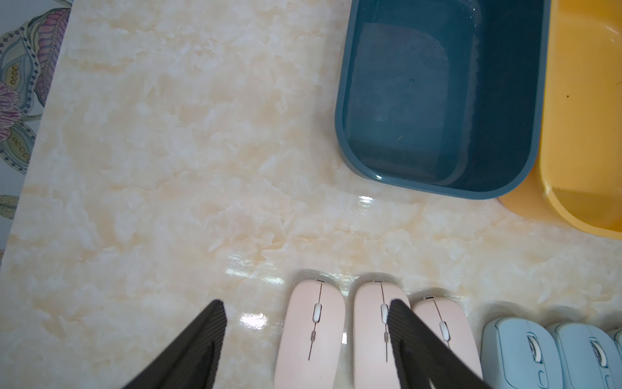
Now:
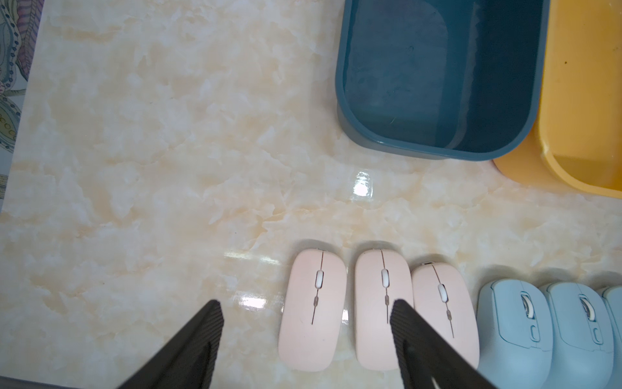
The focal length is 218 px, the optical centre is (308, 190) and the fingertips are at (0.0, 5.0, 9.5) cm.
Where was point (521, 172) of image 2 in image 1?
[524, 207]
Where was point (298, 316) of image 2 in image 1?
[295, 350]
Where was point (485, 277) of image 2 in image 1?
[489, 313]
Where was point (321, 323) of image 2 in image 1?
[318, 358]
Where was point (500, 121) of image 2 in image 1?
[501, 158]
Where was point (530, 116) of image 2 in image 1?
[530, 156]
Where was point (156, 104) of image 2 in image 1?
[162, 132]
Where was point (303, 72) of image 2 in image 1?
[305, 103]
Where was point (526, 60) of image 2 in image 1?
[526, 99]
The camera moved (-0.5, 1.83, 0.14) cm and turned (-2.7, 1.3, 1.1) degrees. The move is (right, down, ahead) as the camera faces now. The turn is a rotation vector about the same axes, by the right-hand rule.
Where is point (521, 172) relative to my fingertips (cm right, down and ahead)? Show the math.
In image 1: (524, 207)
Lens distortion: small
Corrected for the turn = (524, 207) rotated by (2.7, -1.3, -1.1) degrees = (514, 192)
Parallax in y = 192 - 172 = 20 px
Pixels from centre = 192 - 190 = 2 px
Depth = (focal length * move down - pixels from centre * move ahead) / parallax = (218 * 1.83 - 2 * 0.14) / 20 = (398.94 - 0.28) / 20 = 398.66 / 20 = 19.9 cm
Right of the camera = (x - centre x) * depth / focal length = (521 - 308) * 19.9 / 218 = 19.4 cm
Down from the camera = (y - centre y) * depth / focal length = (172 - 190) * 19.9 / 218 = -1.6 cm
From the fingertips = (right, down, depth) - fingertips = (19.4, -1.6, 19.9) - (0.0, 5.0, 9.5) = (19.4, -6.6, 10.4) cm
Would the fingertips close on that exact spot? no
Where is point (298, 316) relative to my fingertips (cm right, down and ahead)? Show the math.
In image 1: (295, 350)
Lens distortion: small
Corrected for the turn = (295, 350) rotated by (2.7, -1.3, -1.1) degrees = (293, 335)
Parallax in y = 335 - 316 = 19 px
Pixels from centre = 335 - 190 = 145 px
Depth = (focal length * move down - pixels from centre * move ahead) / parallax = (218 * 1.83 - 145 * 0.14) / 19 = (398.94 - 20.3) / 19 = 378.64 / 19 = 19.9 cm
Right of the camera ≈ -0.9 cm
Down from the camera ≈ 10.8 cm
From the fingertips = (right, down, depth) - fingertips = (-0.9, 10.8, 19.9) - (0.0, 5.0, 9.5) = (-0.9, 5.8, 10.4) cm
Would the fingertips close on that exact spot? no
